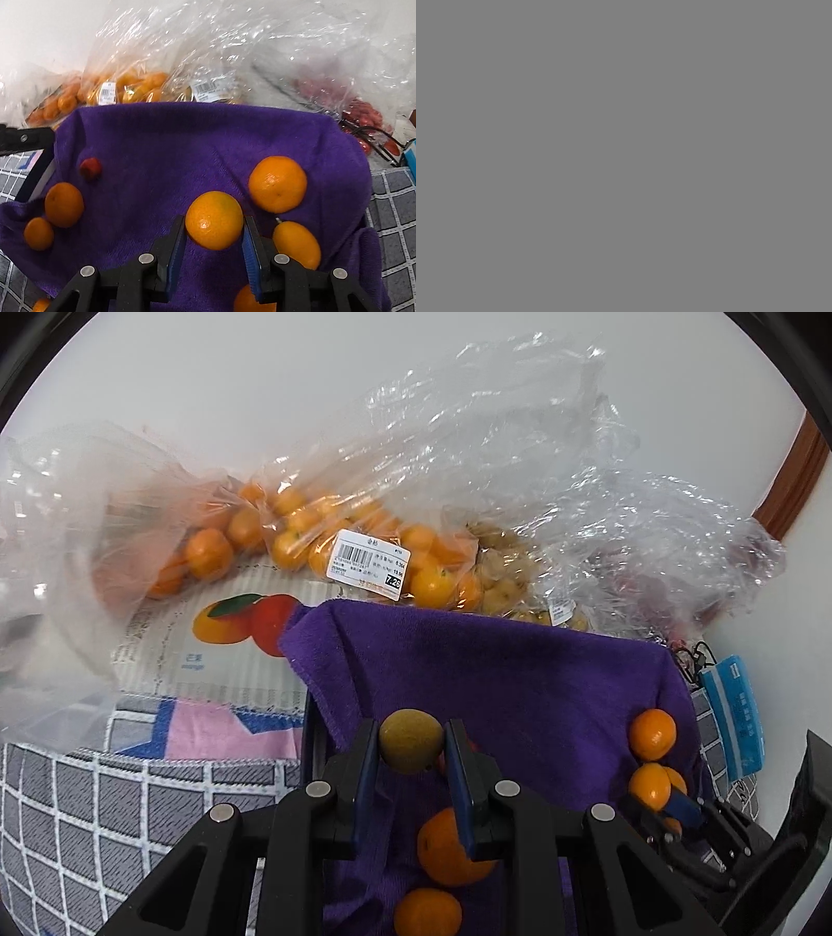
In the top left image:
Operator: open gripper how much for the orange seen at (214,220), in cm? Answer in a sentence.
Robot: The physical width of the orange seen at (214,220) comes out to 3.3 cm.
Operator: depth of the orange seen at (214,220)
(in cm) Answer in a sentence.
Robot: The z-distance from the camera to the orange seen at (214,220) is 10.0 cm.
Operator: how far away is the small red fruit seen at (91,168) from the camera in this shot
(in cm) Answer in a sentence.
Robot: In this image, the depth of the small red fruit seen at (91,168) is roughly 16.6 cm.
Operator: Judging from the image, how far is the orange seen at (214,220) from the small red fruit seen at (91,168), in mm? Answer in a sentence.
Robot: The orange seen at (214,220) and the small red fruit seen at (91,168) sit about 140 mm from each other.
